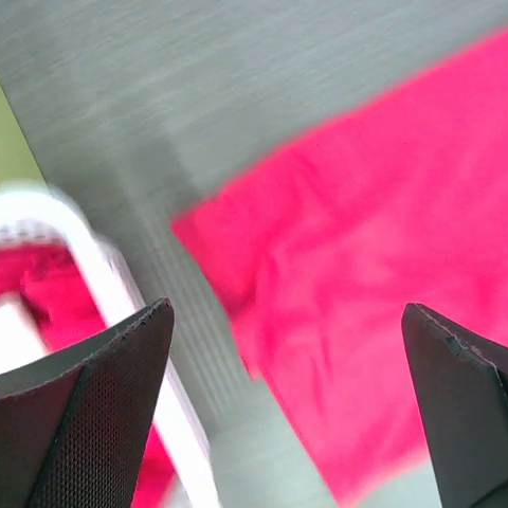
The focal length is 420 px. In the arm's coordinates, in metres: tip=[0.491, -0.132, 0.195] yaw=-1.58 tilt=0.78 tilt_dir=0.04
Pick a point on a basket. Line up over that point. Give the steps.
Basket: pixel (16, 214)
Going straight down, the gripper lands at: (305, 258)
Error right in the image: about -0.153 m
Error up in the image: about 0.034 m
Image right, in the arm's axes = (cos(yaw), sin(yaw)) = (cos(-1.58), sin(-1.58)) = (-0.009, -1.000)
Image up, in the arm's axes = (-sin(yaw), cos(yaw)) = (1.000, -0.009)
Move = error right * image right + error up * image up = -0.153 * (-0.009, -1.000) + 0.034 * (1.000, -0.009) = (0.035, 0.153) m
Goal = tip + move = (0.491, -0.132) + (0.035, 0.153) = (0.526, 0.021) m
Distance to move = sqrt(0.035^2 + 0.153^2) = 0.157 m
Lined up before moving (within 0.02 m)? 0.157 >= 0.02, so no
